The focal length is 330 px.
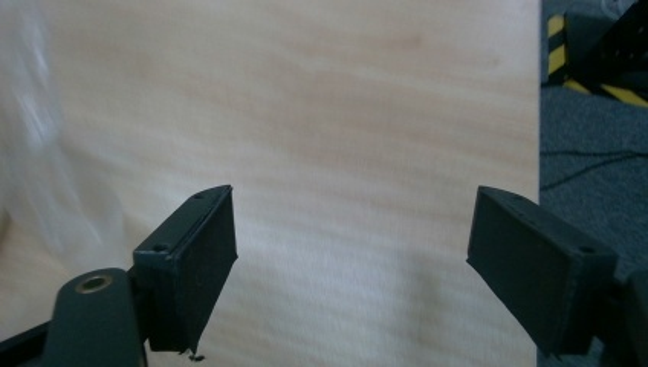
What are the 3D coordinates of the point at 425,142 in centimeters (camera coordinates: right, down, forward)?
(4.6, -1.8, 15.0)

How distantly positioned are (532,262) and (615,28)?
1489mm

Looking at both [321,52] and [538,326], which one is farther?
[321,52]

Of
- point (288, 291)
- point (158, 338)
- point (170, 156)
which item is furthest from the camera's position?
point (170, 156)

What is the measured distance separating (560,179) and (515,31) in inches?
41.66

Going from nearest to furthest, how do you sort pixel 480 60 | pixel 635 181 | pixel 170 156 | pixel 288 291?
pixel 288 291
pixel 170 156
pixel 480 60
pixel 635 181

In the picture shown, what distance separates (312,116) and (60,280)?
0.396ft

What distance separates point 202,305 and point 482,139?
13.4 cm

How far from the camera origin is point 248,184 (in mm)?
140

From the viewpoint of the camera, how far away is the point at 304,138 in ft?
0.489

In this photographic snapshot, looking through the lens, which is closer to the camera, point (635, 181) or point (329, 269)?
point (329, 269)

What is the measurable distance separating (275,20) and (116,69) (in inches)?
3.28

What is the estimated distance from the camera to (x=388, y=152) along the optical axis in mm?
148

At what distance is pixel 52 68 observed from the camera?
15.9cm

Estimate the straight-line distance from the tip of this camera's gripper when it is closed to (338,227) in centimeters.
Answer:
2.4

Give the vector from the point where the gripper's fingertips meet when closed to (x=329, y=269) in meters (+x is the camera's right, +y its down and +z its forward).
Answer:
(-0.007, 0.026, 0.014)

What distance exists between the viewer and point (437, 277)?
126 millimetres

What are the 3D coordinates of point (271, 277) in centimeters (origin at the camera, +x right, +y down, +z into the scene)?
(-2.0, 3.5, 12.4)

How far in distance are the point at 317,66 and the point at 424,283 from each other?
111 mm

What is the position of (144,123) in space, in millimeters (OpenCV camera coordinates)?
(-81, -27, 150)

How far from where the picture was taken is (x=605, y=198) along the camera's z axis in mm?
999

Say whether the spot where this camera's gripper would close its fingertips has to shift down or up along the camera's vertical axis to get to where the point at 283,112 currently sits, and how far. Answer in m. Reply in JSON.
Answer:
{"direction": "up", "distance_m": 0.039}

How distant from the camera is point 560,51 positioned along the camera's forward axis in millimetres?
1184

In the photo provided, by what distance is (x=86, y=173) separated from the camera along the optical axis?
14.3 cm

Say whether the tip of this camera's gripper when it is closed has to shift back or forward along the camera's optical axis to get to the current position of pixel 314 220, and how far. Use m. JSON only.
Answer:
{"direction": "forward", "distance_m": 0.022}

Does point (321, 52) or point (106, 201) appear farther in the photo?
point (321, 52)

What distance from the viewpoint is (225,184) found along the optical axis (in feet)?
0.458
